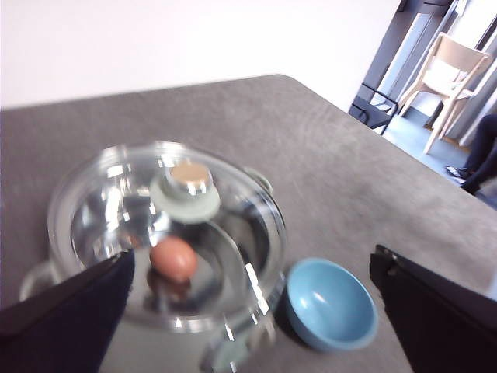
Q: To push the lid toward the gripper, which side of it should your hand go on, right or left, as seen from the camera? Format: JSON
A: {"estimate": "left"}
Q: Which direction, left or right, do you sweep the lid to get it farther from the gripper, as the camera sees it? Format: JSON
A: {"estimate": "left"}
Q: If this photo were flipped upside down, would the lid appear below the brown egg seen at <173, 258>? Format: JSON
A: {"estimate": "yes"}
Q: If you covered the right half of this photo with your hand, would most of the brown egg seen at <173, 258> still be visible? Format: JSON
A: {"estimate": "yes"}
Q: If this photo were mirrored left to right, would the brown egg seen at <173, 258> end up on the right half? Format: JSON
A: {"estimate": "yes"}
Q: Suppose the robot wants the bowl seen at <330, 307> to leave its view as fast as possible. Should it rotate the camera right or left? Format: JSON
A: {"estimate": "left"}
